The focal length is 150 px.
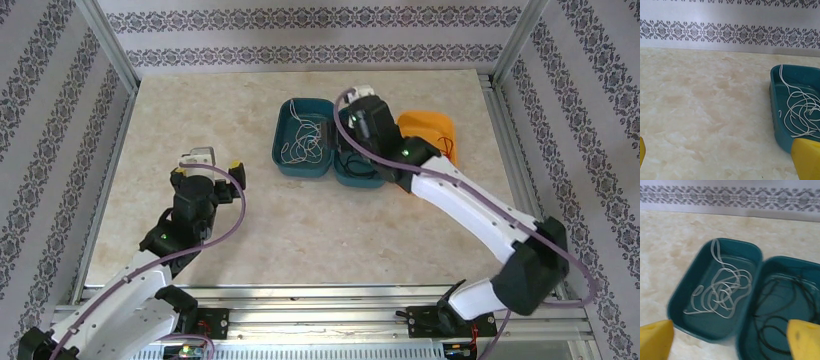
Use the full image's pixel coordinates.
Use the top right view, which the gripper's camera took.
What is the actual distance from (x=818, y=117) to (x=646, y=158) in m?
0.395

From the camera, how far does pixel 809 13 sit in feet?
1.652

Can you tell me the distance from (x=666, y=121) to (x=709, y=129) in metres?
0.102

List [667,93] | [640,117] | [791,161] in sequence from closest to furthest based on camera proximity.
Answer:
[791,161] < [640,117] < [667,93]

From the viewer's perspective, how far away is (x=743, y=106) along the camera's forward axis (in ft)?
1.268

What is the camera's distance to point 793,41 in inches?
22.21

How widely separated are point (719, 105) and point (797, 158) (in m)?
0.298

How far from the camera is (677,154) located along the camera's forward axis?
0.917 ft

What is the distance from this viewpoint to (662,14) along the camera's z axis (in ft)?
1.581

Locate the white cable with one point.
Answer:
(804,112)

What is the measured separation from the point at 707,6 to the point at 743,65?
0.227 m

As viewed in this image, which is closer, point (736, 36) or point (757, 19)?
point (757, 19)

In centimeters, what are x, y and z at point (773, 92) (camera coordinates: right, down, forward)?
(9.7, 0.6, 33.8)

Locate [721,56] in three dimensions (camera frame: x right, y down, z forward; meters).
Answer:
(-0.032, -0.124, 0.551)

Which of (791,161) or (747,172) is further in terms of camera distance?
(791,161)

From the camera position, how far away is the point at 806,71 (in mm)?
425

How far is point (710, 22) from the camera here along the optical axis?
1.669 feet

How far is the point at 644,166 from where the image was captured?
256 mm
